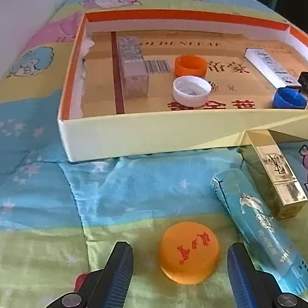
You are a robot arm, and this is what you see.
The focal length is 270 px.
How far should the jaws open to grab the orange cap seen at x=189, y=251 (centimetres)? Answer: approximately 3.0 centimetres
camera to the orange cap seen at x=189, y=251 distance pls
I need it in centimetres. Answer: approximately 12.1 centimetres
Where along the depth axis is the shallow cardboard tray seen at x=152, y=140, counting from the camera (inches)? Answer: approximately 6.3 inches
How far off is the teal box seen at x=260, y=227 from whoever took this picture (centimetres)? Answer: approximately 13.4 centimetres
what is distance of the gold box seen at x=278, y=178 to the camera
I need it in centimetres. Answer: approximately 14.9 centimetres
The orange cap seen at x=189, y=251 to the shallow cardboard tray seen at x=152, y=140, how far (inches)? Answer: approximately 2.8 inches
